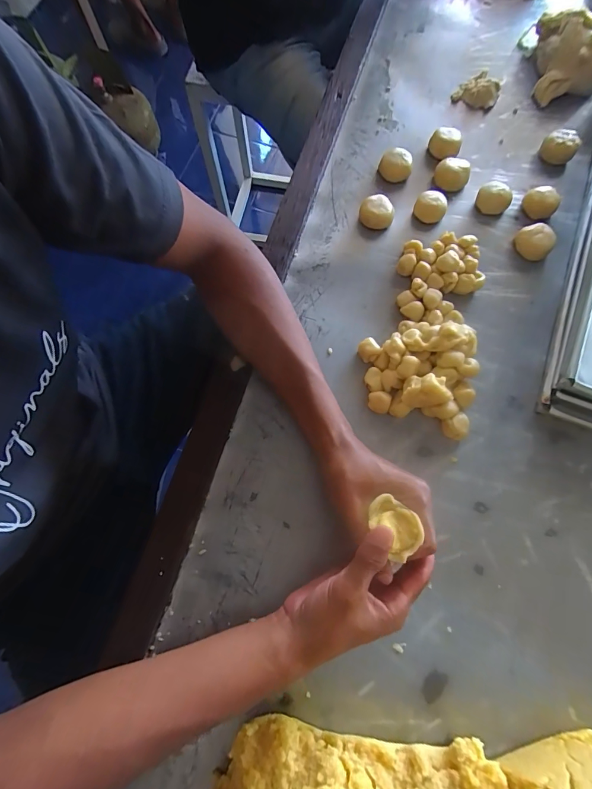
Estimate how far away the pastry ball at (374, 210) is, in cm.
44.8
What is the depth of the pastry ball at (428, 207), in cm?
44.7
